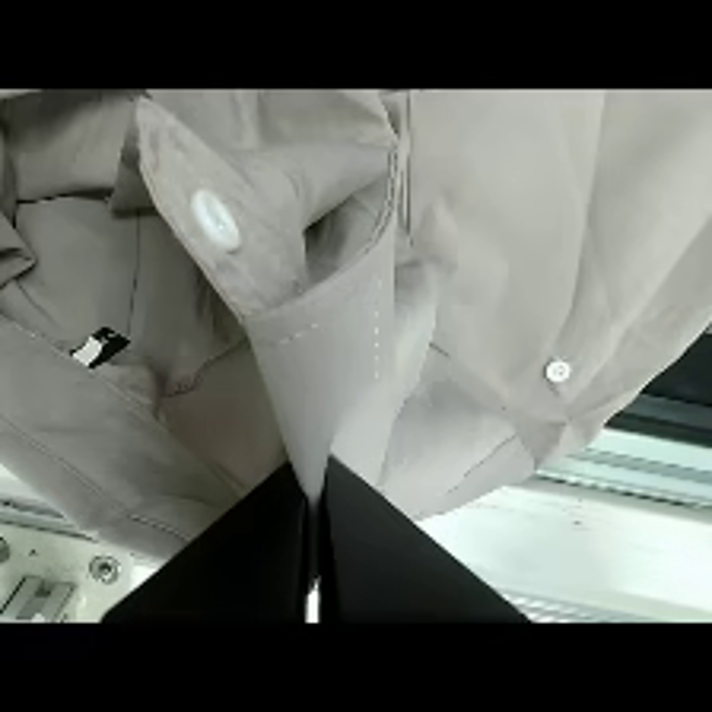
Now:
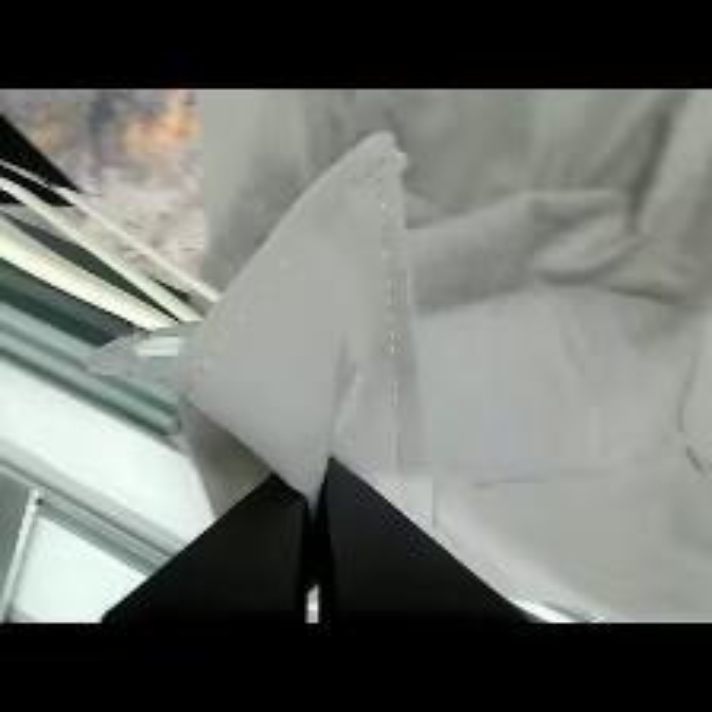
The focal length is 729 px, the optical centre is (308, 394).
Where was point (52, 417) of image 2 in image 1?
out of view
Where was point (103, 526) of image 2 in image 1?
out of view
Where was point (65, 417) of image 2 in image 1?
out of view
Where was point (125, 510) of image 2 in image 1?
out of view
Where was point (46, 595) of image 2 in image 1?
out of view
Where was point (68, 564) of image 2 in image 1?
out of view
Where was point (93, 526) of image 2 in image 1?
out of view
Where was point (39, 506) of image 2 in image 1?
out of view
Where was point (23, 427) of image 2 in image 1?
out of view
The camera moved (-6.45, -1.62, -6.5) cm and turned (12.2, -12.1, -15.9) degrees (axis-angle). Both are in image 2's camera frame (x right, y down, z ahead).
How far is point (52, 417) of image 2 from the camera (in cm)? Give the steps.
Match in image 1: out of view, so can't triangulate
Depth ≈ 59.4 cm
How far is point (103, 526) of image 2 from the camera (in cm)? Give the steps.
Match in image 1: out of view, so can't triangulate
Depth ≈ 58.4 cm
